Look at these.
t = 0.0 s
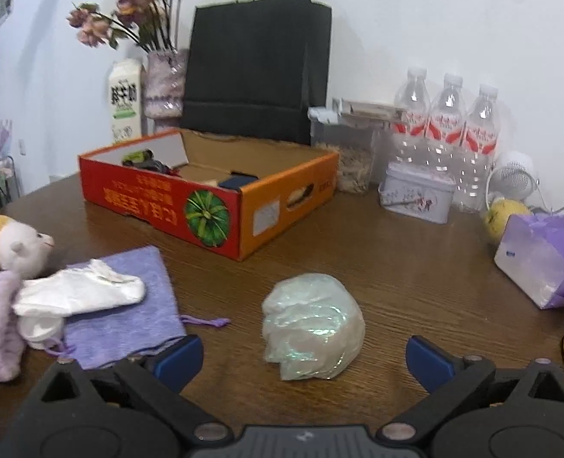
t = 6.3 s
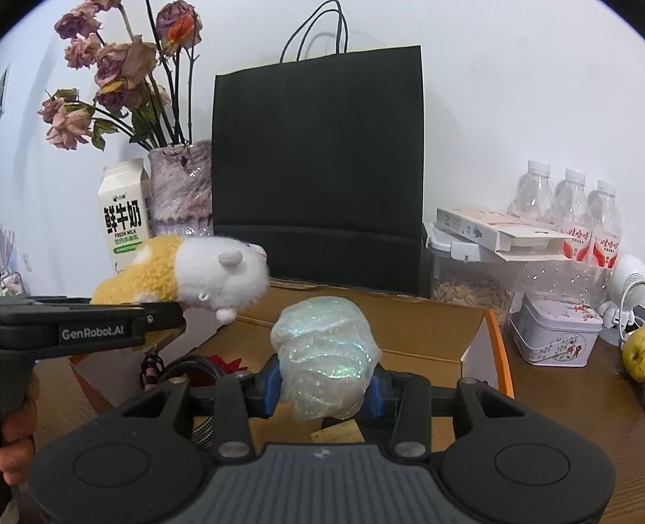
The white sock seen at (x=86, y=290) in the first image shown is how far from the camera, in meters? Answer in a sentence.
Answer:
The depth of the white sock seen at (x=86, y=290) in the first image shown is 0.210 metres.
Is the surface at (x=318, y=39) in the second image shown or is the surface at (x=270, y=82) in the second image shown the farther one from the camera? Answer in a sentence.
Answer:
Comparing the surface at (x=270, y=82) in the second image shown and the surface at (x=318, y=39) in the second image shown, the more distant object is the surface at (x=318, y=39) in the second image shown.
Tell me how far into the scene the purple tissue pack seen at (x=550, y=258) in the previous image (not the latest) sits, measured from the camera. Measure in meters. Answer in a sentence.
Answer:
The camera sees the purple tissue pack seen at (x=550, y=258) in the previous image (not the latest) at a depth of 0.236 metres.
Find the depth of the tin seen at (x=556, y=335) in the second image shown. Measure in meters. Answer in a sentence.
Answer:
From where the picture was taken, the tin seen at (x=556, y=335) in the second image shown is about 0.251 metres away.
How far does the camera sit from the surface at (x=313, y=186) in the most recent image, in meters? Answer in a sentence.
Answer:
The depth at the surface at (x=313, y=186) in the most recent image is 0.300 metres.
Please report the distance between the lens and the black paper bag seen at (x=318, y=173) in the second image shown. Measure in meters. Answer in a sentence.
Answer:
The black paper bag seen at (x=318, y=173) in the second image shown sits 0.293 metres from the camera.
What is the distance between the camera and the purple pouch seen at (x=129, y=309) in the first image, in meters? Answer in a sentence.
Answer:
The distance from the camera to the purple pouch seen at (x=129, y=309) in the first image is 0.214 metres.
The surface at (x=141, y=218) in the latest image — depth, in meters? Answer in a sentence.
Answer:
Along the camera's viewing axis, the surface at (x=141, y=218) in the latest image is 0.353 metres out.
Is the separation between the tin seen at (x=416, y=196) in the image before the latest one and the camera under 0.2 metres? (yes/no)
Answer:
No
